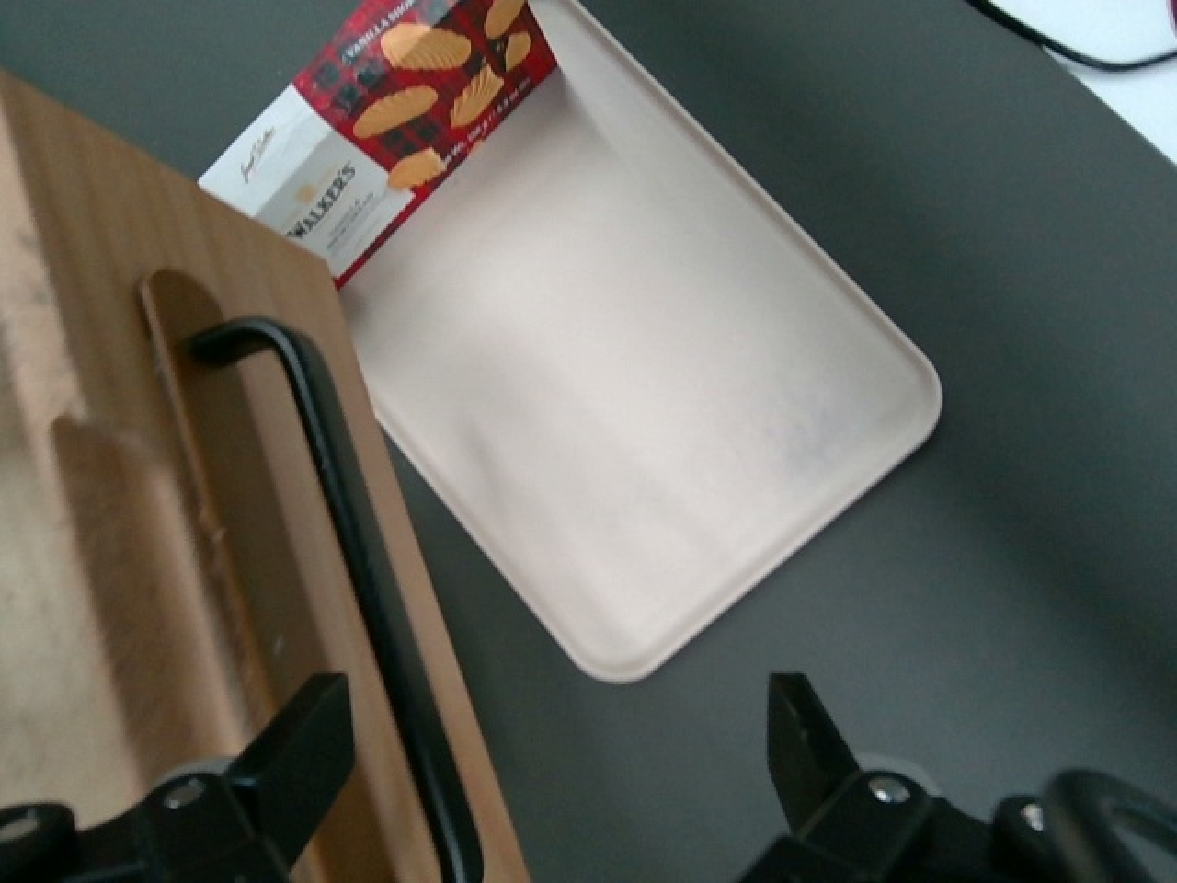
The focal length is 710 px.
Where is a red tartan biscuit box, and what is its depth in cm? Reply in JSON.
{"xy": [418, 78], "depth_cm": 37.4}
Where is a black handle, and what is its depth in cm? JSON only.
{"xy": [239, 339], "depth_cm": 18.8}
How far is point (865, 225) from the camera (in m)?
0.410
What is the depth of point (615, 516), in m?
0.434
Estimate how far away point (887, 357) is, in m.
0.406
